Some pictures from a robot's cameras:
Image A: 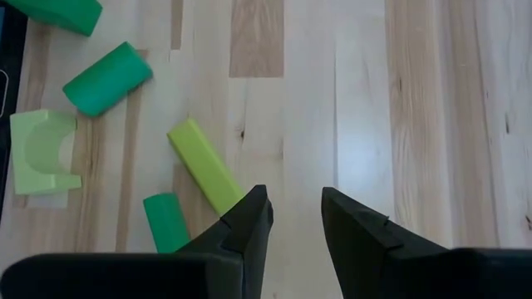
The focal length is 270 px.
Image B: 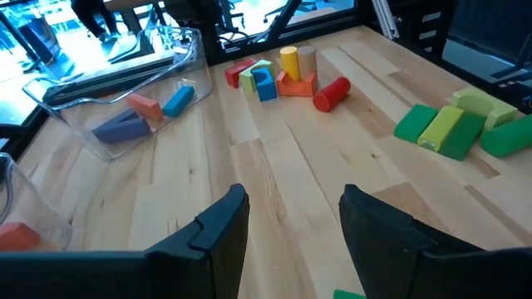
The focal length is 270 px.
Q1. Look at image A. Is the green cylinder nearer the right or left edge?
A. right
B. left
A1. B. left

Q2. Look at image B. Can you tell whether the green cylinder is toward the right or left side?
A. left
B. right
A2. B. right

